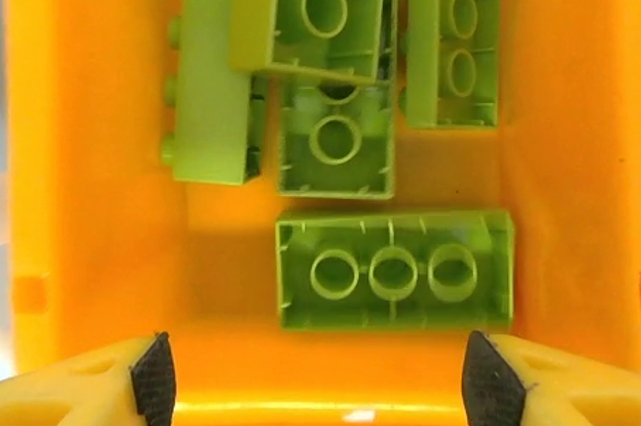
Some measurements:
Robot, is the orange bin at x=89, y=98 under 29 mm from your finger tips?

No

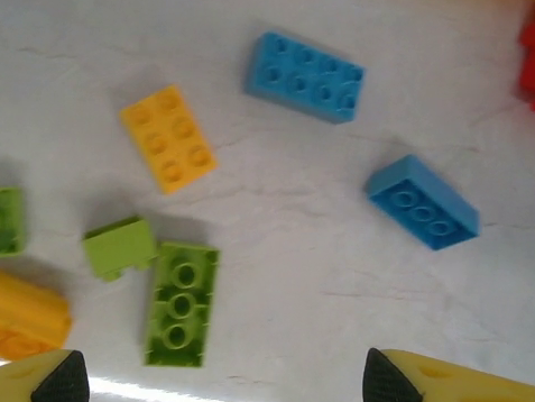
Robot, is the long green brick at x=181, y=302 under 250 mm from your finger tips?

Yes

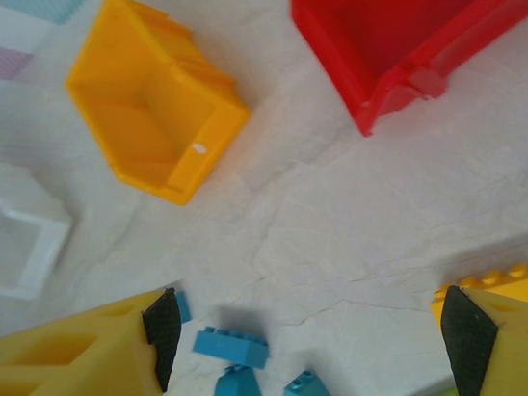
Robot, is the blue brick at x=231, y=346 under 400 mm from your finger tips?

Yes

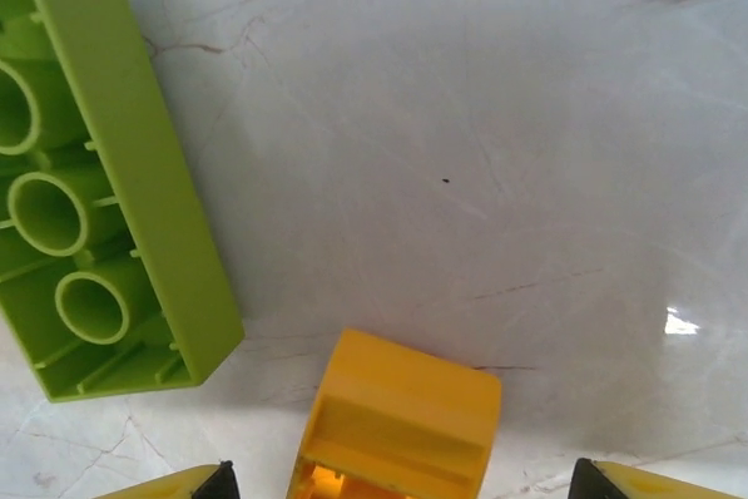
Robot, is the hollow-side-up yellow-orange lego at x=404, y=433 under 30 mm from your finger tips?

Yes

